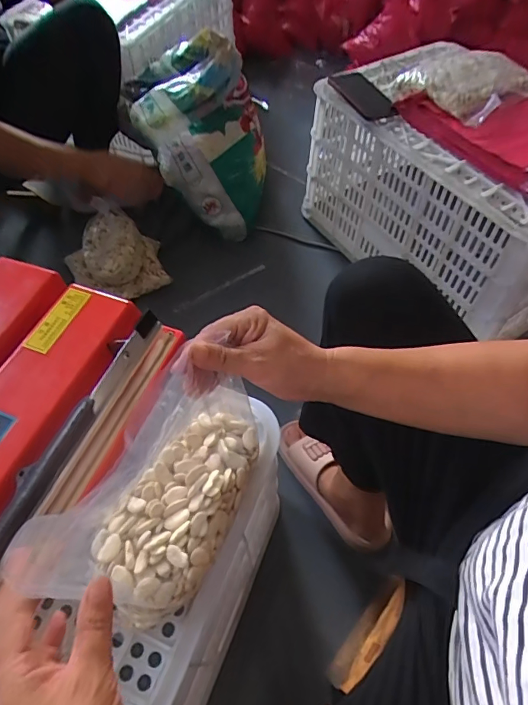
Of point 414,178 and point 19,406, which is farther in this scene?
point 414,178

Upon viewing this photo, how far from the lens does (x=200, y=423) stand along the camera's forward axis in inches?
17.37

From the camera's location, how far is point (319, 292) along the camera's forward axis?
1180 mm

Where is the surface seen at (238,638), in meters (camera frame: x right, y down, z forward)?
(-0.040, 0.449, 0.718)

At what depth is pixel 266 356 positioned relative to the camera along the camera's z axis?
0.358 m

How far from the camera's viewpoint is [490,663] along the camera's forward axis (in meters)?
0.300

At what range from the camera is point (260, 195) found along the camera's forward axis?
1.118m

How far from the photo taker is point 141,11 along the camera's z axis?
1.116m

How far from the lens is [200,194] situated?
3.538 feet

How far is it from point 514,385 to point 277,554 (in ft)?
1.759

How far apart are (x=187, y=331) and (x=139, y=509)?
67.0 cm

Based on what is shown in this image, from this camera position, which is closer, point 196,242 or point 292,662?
point 292,662

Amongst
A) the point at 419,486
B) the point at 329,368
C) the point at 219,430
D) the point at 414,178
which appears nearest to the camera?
the point at 329,368

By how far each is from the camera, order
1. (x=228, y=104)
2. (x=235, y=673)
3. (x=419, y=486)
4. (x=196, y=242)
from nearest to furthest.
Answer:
(x=419, y=486)
(x=235, y=673)
(x=228, y=104)
(x=196, y=242)

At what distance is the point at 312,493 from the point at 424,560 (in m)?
0.359

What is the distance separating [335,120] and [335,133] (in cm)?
4.2

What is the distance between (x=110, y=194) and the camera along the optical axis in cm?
104.9

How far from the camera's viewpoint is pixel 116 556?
37.6cm

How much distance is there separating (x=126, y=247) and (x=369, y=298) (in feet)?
2.164

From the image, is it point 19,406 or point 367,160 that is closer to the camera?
point 19,406

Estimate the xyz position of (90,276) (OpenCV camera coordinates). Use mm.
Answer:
(-397, -174, 1043)

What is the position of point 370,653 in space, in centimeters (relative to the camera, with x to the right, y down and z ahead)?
(12.5, 35.2, 53.4)

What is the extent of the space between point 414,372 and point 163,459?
0.768 ft
